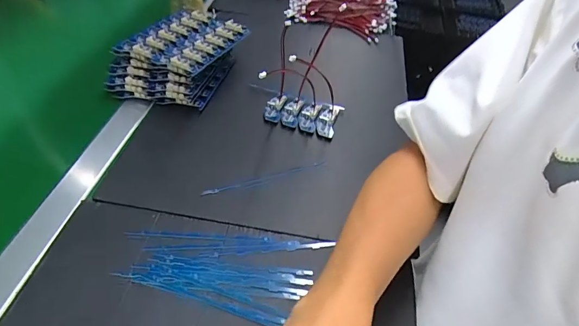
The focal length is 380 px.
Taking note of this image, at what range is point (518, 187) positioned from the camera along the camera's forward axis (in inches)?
10.78

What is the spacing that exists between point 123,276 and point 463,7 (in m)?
1.812

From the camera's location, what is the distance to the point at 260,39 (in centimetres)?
66.5

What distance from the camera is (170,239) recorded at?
393mm

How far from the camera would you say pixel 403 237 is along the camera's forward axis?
0.314 metres

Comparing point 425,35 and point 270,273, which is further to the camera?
point 425,35

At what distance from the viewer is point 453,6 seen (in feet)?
5.533

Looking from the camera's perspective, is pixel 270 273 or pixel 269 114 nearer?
pixel 270 273

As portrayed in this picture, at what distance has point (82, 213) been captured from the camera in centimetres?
40.9

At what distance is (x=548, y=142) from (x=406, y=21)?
147.8 centimetres

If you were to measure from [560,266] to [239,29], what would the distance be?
1.619 feet

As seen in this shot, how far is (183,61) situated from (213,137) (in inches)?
4.65

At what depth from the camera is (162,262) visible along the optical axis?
14.78 inches

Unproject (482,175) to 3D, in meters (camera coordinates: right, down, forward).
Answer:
(0.150, 0.010, 0.297)

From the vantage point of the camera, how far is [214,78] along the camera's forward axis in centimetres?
57.6

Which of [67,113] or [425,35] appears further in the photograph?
[425,35]

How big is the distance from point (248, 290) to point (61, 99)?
0.931 m

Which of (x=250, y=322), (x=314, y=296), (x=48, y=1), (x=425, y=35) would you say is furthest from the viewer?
(x=425, y=35)

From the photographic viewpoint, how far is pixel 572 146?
0.236 m

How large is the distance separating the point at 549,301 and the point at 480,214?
7.4cm

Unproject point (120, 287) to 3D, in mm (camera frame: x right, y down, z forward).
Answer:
(-159, 117, 358)

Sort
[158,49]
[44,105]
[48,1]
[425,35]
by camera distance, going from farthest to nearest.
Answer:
[425,35] → [44,105] → [48,1] → [158,49]

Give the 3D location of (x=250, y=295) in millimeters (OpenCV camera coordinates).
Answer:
(-37, 125, 359)
